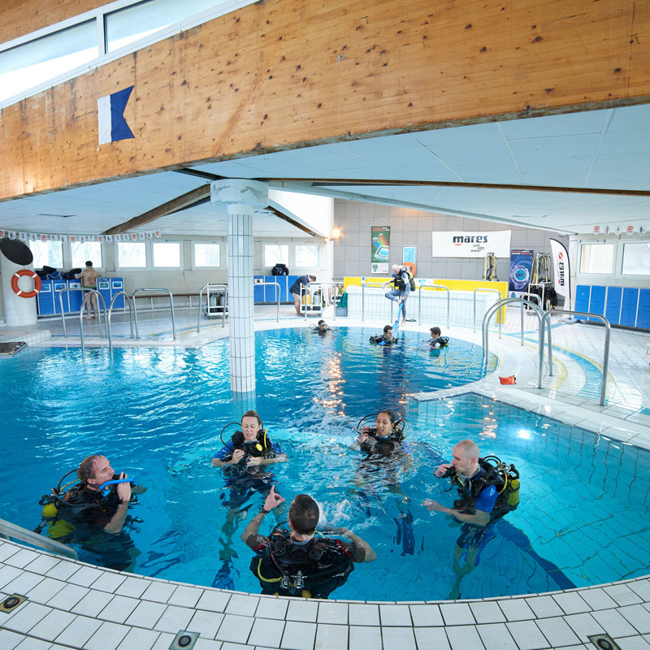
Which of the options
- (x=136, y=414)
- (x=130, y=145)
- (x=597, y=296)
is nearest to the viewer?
(x=130, y=145)

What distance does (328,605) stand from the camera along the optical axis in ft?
7.94

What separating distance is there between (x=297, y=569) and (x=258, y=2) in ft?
16.4

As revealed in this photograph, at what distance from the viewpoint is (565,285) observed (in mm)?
15242

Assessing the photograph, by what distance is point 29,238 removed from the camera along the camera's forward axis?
13.6m

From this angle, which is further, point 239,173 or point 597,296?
point 597,296

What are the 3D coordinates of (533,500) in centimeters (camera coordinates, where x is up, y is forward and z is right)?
(-175, 429, 208)

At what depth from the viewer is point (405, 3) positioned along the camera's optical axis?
11.1 ft

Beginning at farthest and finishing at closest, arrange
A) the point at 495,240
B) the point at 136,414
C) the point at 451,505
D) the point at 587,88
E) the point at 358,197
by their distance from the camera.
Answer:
1. the point at 495,240
2. the point at 358,197
3. the point at 136,414
4. the point at 451,505
5. the point at 587,88

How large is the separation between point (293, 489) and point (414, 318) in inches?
417

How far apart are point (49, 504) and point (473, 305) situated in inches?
471

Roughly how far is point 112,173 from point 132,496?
4047 mm

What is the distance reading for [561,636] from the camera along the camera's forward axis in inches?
85.6

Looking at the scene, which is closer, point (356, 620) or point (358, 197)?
point (356, 620)

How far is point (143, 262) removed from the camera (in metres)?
18.6

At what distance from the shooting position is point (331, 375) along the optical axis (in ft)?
27.8

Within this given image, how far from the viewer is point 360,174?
18.7 feet

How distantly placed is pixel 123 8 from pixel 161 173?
1.96 meters

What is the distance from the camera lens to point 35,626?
226 cm

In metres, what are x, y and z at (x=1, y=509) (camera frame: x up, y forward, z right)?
(-1.77, 4.14, -3.12)

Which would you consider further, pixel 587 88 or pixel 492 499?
pixel 492 499

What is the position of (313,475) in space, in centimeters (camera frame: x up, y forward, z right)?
(-167, 476, -13)

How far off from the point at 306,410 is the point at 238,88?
4402mm
